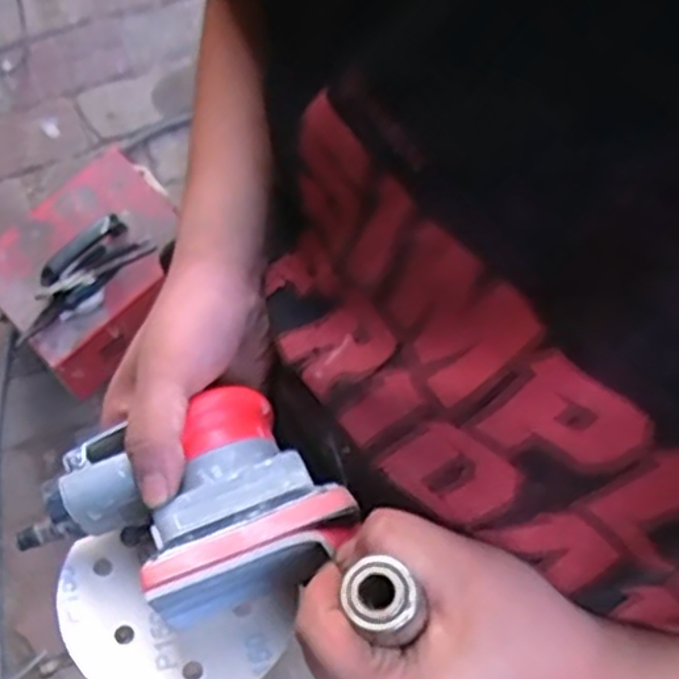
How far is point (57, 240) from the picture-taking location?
4.009 ft

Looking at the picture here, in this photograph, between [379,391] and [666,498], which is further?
[379,391]

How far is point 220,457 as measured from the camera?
370 mm

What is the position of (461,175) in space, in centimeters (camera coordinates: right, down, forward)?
(3.6, -5.0, 27.4)

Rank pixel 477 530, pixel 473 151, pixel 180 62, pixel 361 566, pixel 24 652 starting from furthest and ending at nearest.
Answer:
pixel 180 62, pixel 24 652, pixel 477 530, pixel 361 566, pixel 473 151

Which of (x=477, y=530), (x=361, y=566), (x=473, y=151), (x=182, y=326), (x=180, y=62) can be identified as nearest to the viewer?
(x=473, y=151)

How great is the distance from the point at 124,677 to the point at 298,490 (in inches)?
5.03

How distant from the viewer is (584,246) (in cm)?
25.3

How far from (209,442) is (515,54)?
0.671ft

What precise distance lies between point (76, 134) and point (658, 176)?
1469 mm

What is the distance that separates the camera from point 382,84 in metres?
0.288

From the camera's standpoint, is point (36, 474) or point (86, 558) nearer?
point (86, 558)

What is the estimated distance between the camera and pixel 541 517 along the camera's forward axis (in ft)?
1.047

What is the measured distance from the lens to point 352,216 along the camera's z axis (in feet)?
1.088

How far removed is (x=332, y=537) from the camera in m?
0.349

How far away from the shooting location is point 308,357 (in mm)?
362

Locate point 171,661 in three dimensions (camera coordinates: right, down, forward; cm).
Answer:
(-8.0, 15.4, 38.2)

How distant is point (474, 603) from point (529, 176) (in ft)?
0.523

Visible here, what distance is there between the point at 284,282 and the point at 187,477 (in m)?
0.103

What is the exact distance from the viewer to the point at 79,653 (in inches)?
15.02

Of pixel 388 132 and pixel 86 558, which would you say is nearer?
pixel 388 132

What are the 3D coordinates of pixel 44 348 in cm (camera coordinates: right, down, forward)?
(-42.4, 1.1, 116.2)
